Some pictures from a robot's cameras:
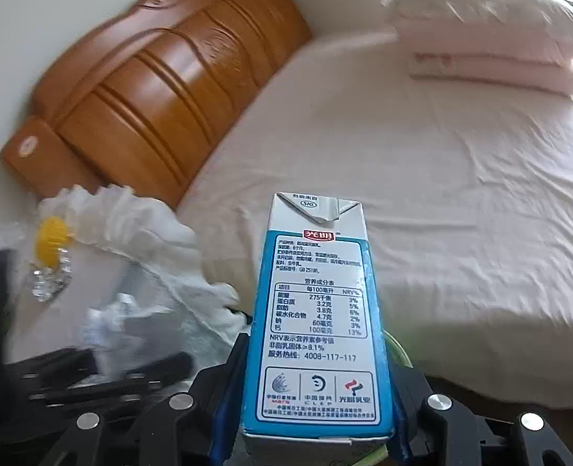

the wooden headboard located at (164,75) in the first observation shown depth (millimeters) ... 848
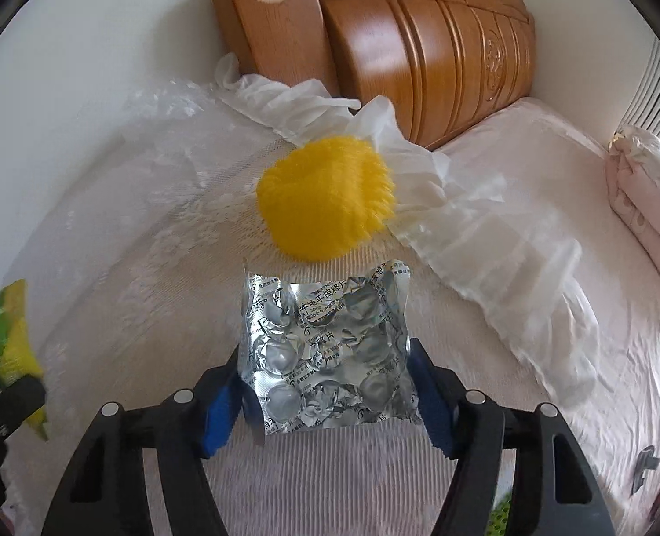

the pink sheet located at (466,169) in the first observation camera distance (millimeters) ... 663
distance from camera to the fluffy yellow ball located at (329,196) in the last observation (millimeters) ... 130
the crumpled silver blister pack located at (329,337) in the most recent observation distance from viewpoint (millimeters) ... 97
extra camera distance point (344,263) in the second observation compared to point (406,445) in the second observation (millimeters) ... 50
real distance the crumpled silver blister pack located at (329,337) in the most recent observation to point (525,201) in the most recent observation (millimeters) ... 732
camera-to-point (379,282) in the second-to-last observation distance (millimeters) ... 562
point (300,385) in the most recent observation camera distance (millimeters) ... 91
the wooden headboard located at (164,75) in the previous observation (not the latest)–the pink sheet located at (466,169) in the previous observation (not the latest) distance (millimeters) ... 879
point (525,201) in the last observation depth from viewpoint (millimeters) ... 570
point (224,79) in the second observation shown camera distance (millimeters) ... 312
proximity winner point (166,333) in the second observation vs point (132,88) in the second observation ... point (166,333) in the second observation
